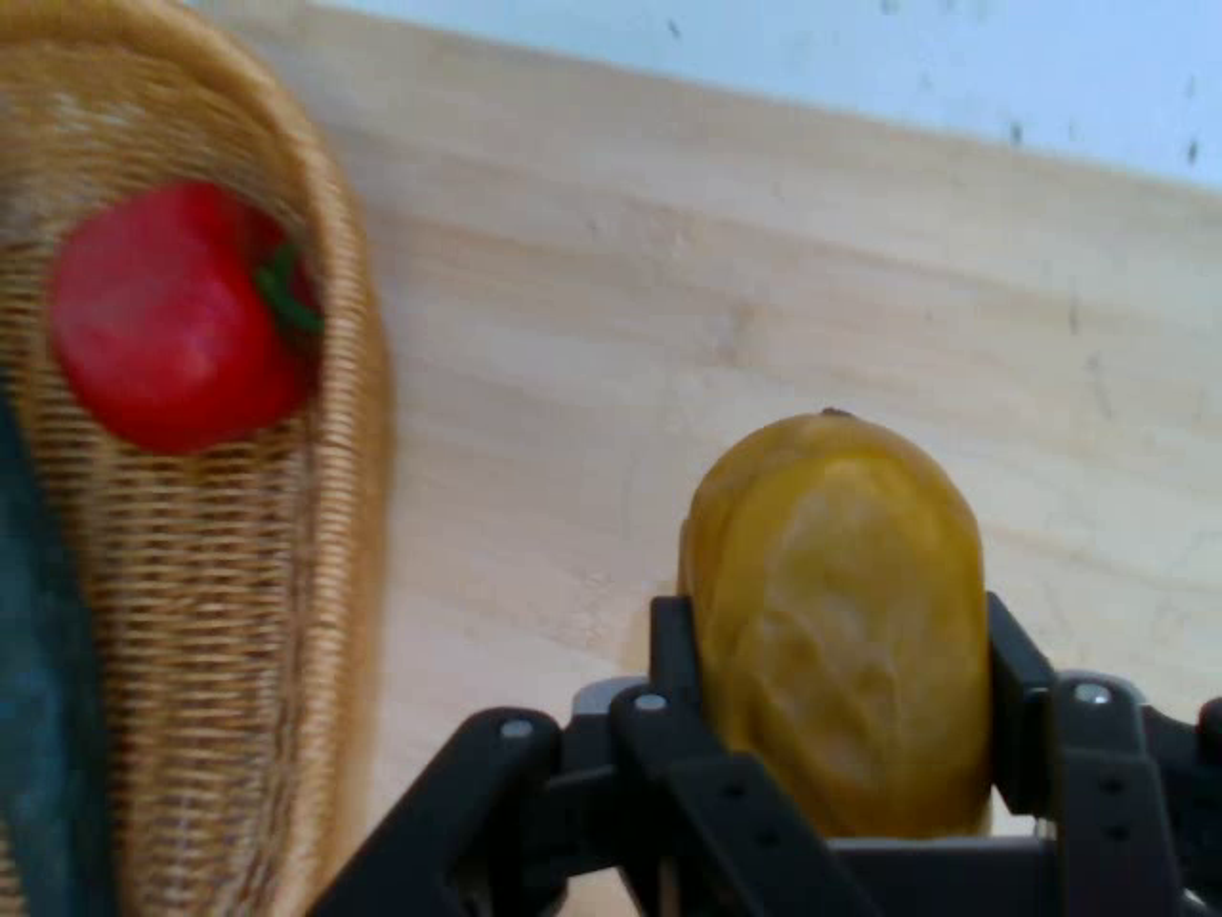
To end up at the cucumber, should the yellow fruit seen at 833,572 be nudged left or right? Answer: left
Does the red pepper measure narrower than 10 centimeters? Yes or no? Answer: yes
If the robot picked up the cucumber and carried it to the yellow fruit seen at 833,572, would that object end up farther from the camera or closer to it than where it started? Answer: closer
